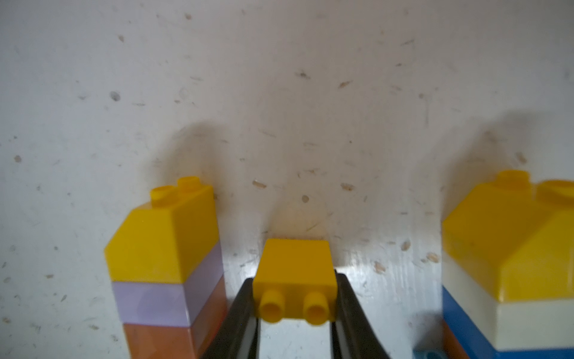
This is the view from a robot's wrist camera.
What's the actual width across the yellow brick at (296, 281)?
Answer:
~1.2 in
